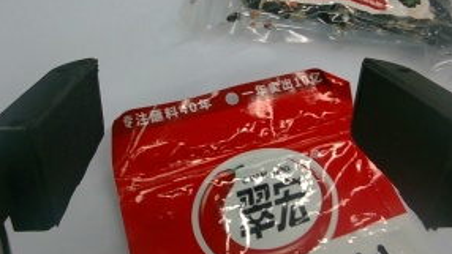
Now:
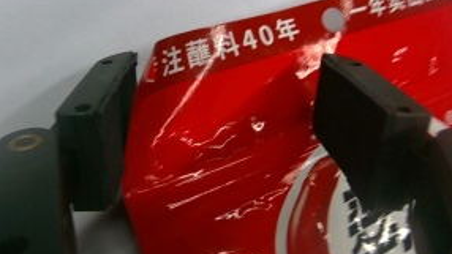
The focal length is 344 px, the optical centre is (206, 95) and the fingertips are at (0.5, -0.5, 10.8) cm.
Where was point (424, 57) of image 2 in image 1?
[296, 119]
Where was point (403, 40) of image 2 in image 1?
[280, 109]
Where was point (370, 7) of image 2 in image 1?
[256, 91]
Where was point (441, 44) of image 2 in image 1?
[308, 111]
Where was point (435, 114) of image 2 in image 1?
[303, 153]
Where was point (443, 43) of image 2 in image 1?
[309, 110]
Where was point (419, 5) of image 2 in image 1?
[290, 89]
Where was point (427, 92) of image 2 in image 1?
[298, 139]
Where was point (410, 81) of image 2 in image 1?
[285, 132]
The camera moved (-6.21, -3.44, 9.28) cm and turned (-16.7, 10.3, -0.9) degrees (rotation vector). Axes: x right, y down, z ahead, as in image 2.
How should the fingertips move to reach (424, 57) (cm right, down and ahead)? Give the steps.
Same point in image 1: (296, 119)
Lens distortion: small
Corrected for the turn = (296, 119) rotated by (16.7, -10.3, 0.9) degrees = (233, 19)
Parallax in x = 233 - 424 = -191 px
Pixels from centre = 233 - 206 = 27 px
Depth = (focal length * move right - pixels from centre * move ahead) / parallax = (344 * (-6.21) - 27 * 9.28) / (-191) = (-2136.24 - 250.56) / (-191) = -2386.8 / (-191) = 12.5 cm
Right of the camera = (x - centre x) * depth / focal length = (424 - 206) * 12.5 / 344 = 7.9 cm
Down from the camera = (y - centre y) * depth / focal length = (57 - 95) * 12.5 / 344 = -1.4 cm
Offset = (right, down, depth) - fingertips = (7.9, -1.4, 12.5) - (0.5, -0.5, 10.8) = (7.4, -0.9, 1.7) cm
Between the fingers? no
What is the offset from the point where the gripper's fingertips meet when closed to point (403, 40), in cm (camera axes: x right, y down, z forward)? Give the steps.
Same point in image 1: (280, 109)
Lens distortion: small
Corrected for the turn = (280, 109) rotated by (16.7, -10.3, 0.9) degrees = (218, 8)
Parallax in x = 218 - 403 = -185 px
Pixels from centre = 218 - 206 = 12 px
Depth = (focal length * move right - pixels from centre * move ahead) / parallax = (344 * (-6.21) - 12 * 9.28) / (-185) = (-2136.24 - 111.36) / (-185) = -2247.6 / (-185) = 12.1 cm
Right of the camera = (x - centre x) * depth / focal length = (403 - 206) * 12.1 / 344 = 6.9 cm
Down from the camera = (y - centre y) * depth / focal length = (40 - 95) * 12.1 / 344 = -1.9 cm
Offset = (right, down, depth) - fingertips = (6.9, -1.9, 12.1) - (0.5, -0.5, 10.8) = (6.4, -1.4, 1.3) cm
Between the fingers? no
